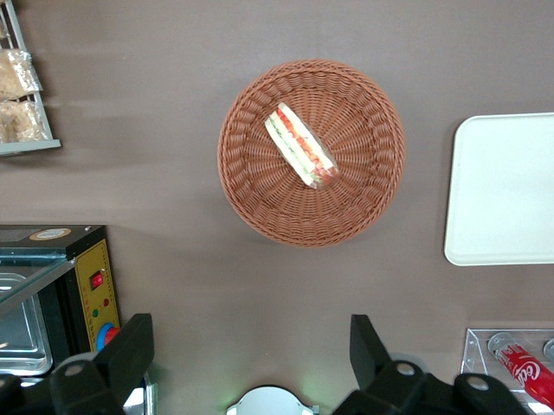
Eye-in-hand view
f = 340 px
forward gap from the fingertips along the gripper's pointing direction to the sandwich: 13.2 in
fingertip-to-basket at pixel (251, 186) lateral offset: 1.3 in left
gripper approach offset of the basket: 17.0 in
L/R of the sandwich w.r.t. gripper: right
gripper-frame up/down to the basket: 1.0 in up
